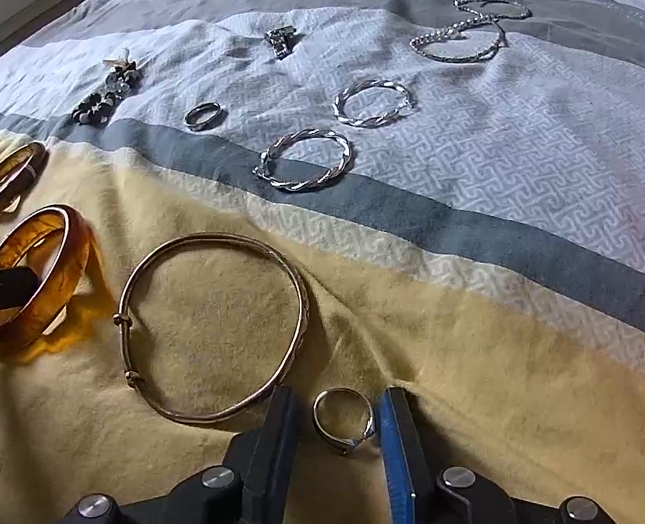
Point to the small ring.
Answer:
(344, 419)

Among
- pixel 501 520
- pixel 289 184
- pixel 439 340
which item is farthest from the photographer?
pixel 289 184

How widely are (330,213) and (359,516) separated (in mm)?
102

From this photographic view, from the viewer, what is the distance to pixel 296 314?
12.7 centimetres

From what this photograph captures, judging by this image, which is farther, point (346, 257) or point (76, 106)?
point (76, 106)

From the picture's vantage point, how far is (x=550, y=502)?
0.252 ft

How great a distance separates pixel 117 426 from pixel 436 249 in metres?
0.12

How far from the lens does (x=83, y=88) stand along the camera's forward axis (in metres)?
0.30

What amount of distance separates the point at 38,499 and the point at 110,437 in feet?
0.12

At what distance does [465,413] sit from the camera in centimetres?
9.7

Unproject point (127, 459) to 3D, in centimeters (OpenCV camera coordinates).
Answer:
(-5.7, 5.6, 9.9)

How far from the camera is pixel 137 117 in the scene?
22.4cm

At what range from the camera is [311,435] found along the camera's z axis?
0.11 meters

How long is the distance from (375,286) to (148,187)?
4.54 inches

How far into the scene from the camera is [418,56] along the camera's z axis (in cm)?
22.3

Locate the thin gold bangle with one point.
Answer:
(213, 328)

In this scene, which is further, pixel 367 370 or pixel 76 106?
pixel 76 106

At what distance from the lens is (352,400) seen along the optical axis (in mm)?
110

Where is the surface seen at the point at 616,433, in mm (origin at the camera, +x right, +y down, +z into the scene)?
(79, 45, 82)
